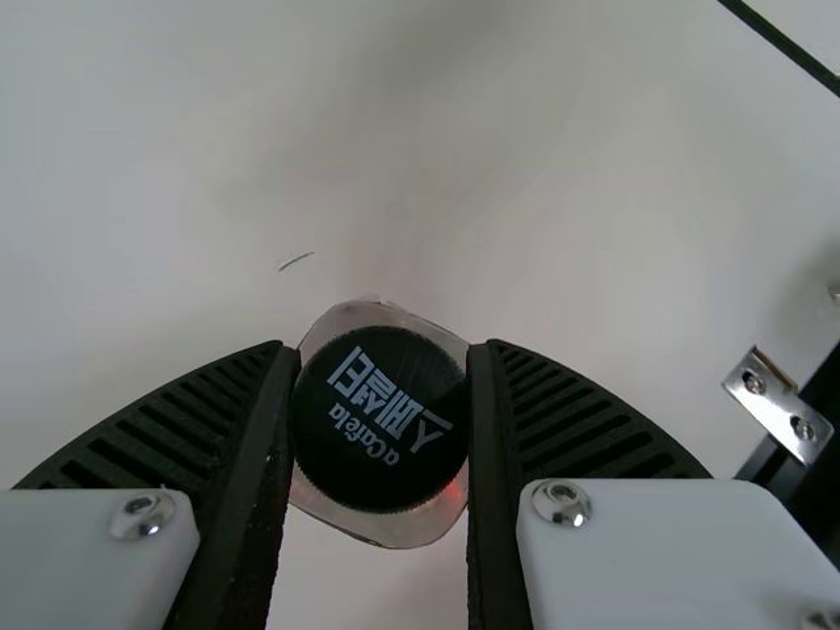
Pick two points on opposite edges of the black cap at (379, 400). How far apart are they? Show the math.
Physical size ≈ 3.9 cm
Edge pixels: (379, 327), (379, 512)
Size in the image = 512 - 327 = 185 px
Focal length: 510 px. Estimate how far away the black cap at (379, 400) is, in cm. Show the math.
Distance from the camera = focal length * physical size / size in the image = 510 * 3.9 / 185 = 10.8 cm
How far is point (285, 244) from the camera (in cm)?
32.5
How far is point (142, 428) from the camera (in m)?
0.09
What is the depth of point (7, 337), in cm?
29.2
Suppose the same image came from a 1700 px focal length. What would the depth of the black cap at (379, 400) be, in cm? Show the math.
Distance from the camera = focal length * physical size / size in the image = 1700 * 3.9 / 185 = 35.8 cm
